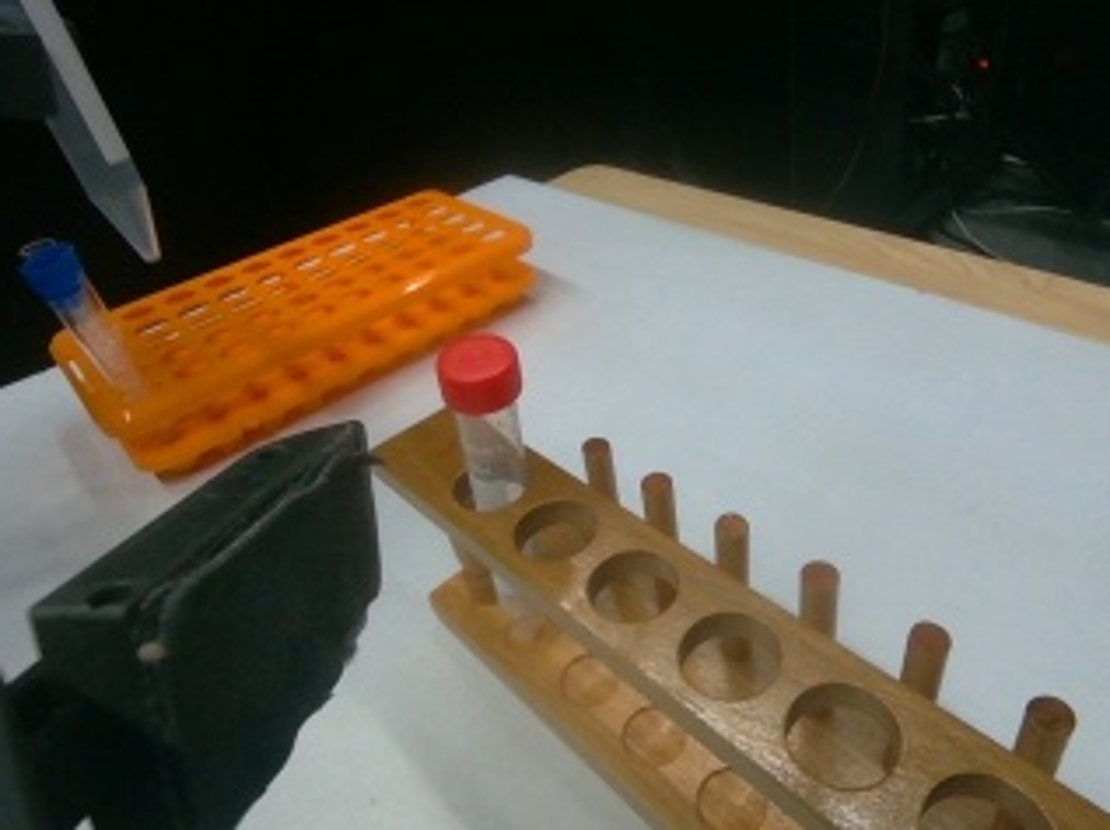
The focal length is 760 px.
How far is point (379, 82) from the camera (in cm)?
115.4
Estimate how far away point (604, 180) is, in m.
0.699
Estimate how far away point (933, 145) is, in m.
1.780
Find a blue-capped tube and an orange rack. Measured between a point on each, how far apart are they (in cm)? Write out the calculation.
Blue-capped tube: at (71, 313), depth ≈ 31.9 cm
Orange rack: at (313, 306), depth ≈ 40.7 cm
Difference in the image plane ≈ 6.4 cm
Depth difference = 40.7 − 31.9 = 8.8 cm
Total distance = √(difference in the image plane² + depth difference²) = √(6.4² + 8.8²) = 10.9 cm
